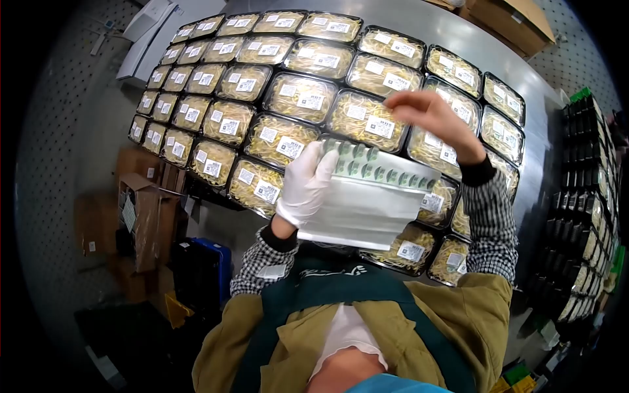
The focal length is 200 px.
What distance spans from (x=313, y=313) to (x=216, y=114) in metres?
0.552

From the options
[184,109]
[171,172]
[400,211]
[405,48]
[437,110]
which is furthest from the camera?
[171,172]

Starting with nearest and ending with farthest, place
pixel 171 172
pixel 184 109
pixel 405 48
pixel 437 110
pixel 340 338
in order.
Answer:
pixel 340 338, pixel 437 110, pixel 405 48, pixel 184 109, pixel 171 172

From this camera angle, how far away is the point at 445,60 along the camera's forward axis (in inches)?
14.95

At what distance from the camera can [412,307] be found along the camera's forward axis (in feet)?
0.818

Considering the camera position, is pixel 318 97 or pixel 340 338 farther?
pixel 318 97

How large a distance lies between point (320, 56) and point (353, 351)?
23.45 inches

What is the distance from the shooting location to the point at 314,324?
0.208 meters

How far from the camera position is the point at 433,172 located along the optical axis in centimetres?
30.5

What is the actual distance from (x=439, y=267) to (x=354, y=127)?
0.395 metres

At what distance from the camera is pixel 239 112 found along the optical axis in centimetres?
48.3

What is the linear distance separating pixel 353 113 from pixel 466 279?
409 millimetres

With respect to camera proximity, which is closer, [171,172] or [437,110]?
[437,110]

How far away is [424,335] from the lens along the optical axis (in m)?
0.187

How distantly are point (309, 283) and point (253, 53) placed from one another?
0.632m

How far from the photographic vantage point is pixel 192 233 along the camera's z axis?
1.649 m

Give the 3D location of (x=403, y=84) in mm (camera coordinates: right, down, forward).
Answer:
(187, -273, 401)

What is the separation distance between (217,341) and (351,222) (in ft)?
0.975

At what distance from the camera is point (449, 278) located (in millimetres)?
423

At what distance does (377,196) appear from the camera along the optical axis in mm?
316

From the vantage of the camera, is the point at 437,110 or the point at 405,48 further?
the point at 405,48

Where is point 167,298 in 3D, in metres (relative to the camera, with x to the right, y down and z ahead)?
(-1.599, 1.005, 1.406)

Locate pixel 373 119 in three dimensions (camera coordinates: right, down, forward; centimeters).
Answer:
(10.9, -18.1, 42.6)
